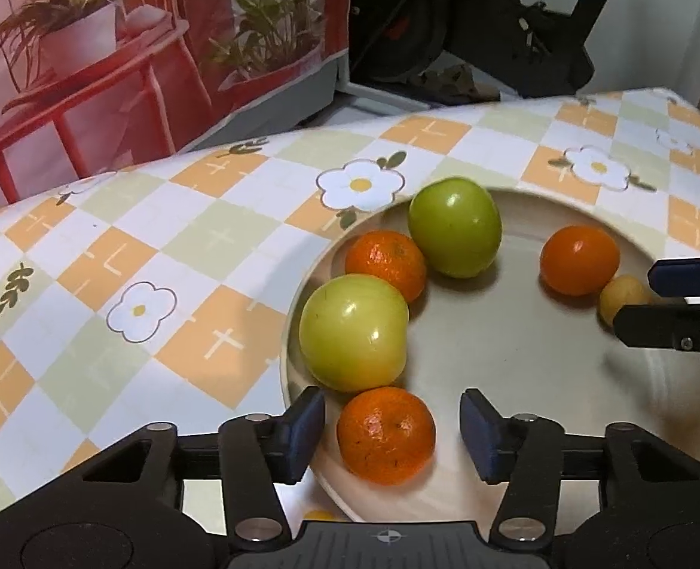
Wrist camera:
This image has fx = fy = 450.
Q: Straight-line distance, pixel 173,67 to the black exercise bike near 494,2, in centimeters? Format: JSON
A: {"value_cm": 70.7}
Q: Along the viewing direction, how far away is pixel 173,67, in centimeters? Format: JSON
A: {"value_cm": 72.1}
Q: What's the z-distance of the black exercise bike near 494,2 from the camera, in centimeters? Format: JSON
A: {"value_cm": 83.9}
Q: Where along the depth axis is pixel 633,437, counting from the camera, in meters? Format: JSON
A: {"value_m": 0.081}
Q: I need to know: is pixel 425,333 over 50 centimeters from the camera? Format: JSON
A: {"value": false}
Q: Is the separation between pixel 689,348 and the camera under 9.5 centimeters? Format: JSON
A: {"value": false}
